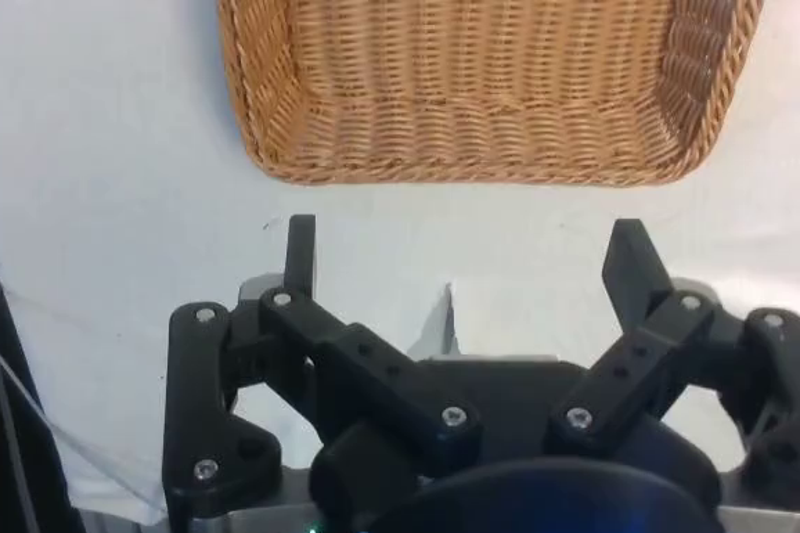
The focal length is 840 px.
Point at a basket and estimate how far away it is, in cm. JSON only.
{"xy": [482, 90], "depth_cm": 55.7}
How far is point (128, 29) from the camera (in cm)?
54.6
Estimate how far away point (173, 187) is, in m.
0.633
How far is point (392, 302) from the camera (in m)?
0.710
